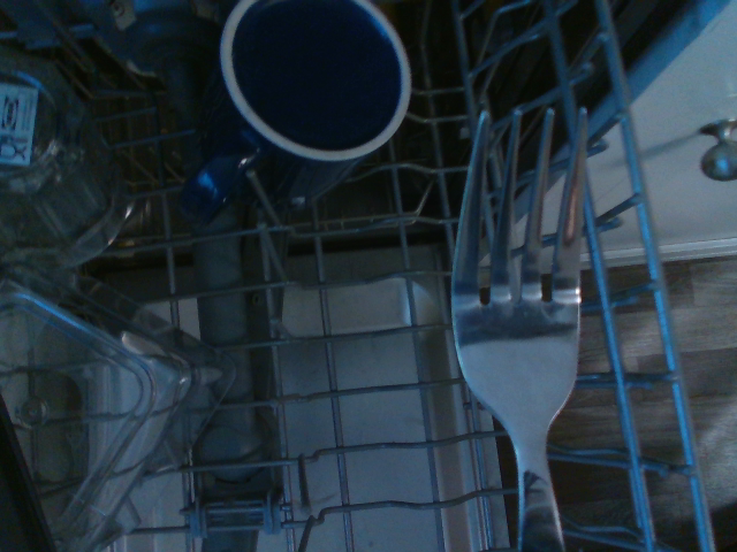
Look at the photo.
Estimate the camera's range to the surface at (240, 510). A rough figure will do.
approximately 37 cm
Estimate the camera's range to the surface at (204, 489). A rough figure will do.
approximately 39 cm
Estimate the camera's range to the surface at (251, 496). A rough figure will do.
approximately 38 cm
Estimate the camera's range to the surface at (417, 236). A rough figure will do.
approximately 79 cm
